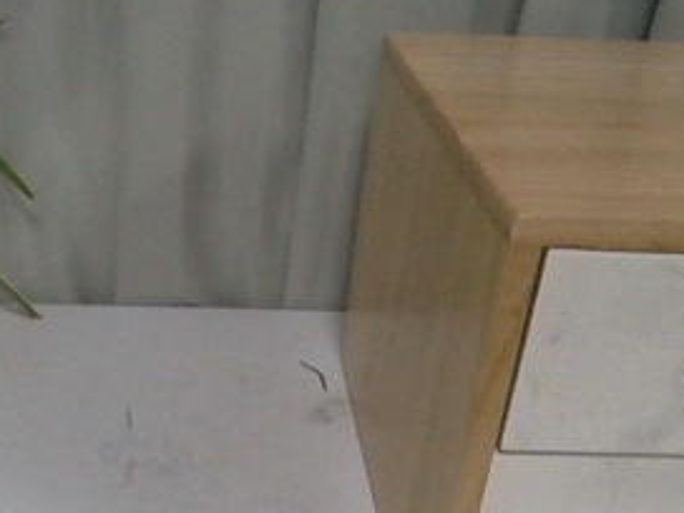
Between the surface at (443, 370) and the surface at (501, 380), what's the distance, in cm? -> roughly 4.9 cm
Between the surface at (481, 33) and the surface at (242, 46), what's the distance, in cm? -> roughly 14.2 cm
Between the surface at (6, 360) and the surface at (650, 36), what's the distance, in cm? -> roughly 43.8 cm
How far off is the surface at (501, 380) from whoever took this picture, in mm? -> roughly 359 mm
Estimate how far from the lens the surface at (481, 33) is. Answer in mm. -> roughly 635 mm
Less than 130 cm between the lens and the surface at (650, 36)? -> yes
